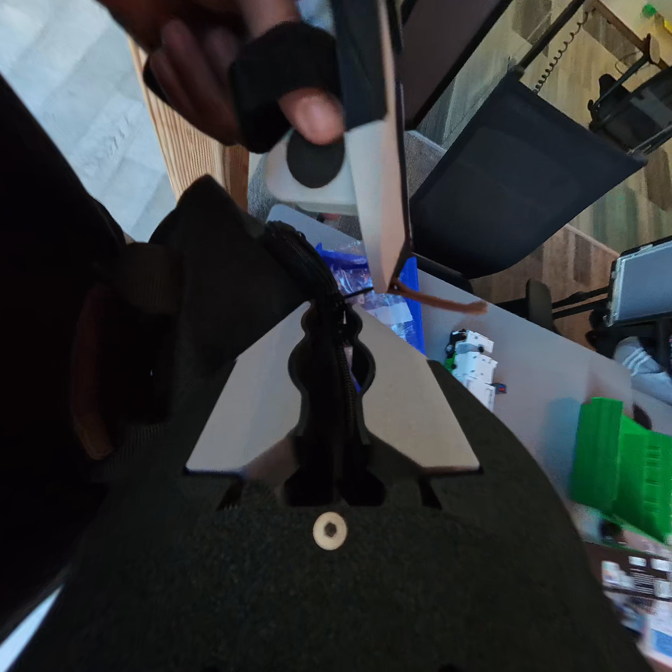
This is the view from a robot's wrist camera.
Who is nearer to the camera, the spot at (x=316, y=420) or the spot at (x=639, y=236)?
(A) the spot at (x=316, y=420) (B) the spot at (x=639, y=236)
A

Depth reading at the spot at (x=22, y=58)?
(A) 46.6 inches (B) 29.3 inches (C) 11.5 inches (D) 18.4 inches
A

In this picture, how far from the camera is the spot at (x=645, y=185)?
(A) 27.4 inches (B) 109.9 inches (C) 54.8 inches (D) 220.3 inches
B

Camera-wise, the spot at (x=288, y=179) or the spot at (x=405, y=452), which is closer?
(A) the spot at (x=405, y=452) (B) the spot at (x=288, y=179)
A

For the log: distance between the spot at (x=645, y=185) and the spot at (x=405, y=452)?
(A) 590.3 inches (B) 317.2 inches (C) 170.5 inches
C

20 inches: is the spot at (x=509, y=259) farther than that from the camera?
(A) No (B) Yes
B

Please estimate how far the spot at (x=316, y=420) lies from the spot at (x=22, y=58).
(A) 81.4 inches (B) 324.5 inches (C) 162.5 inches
A

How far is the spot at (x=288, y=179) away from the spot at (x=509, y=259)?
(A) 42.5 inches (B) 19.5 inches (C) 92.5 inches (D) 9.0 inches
A

